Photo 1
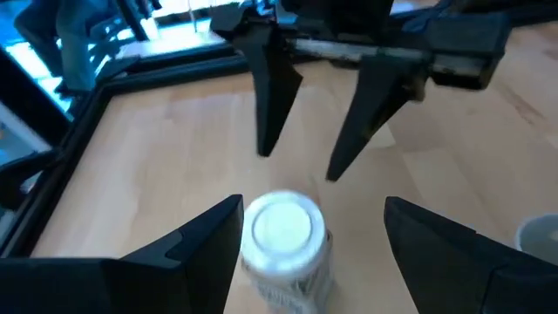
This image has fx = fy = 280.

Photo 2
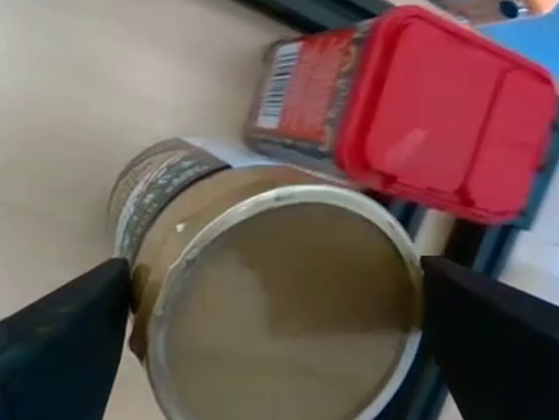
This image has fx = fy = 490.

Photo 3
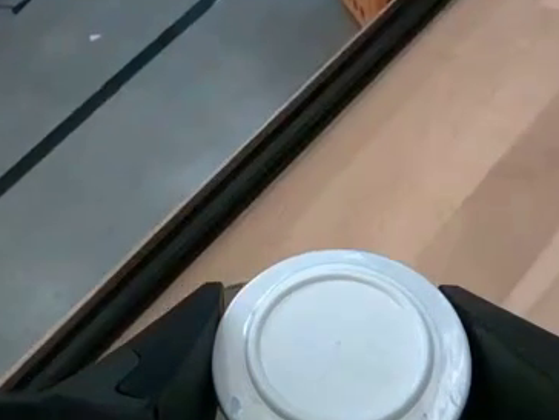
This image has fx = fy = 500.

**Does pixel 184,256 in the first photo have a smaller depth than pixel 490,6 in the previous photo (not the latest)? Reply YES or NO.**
YES

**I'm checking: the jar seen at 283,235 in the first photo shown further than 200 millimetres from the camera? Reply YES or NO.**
NO

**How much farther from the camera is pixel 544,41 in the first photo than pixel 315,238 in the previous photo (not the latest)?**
291 millimetres

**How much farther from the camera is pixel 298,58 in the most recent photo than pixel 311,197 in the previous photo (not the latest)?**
1543 millimetres

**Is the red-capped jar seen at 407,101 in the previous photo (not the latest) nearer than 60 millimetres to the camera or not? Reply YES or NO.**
NO

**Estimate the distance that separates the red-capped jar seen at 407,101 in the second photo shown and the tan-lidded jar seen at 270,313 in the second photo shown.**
74 millimetres

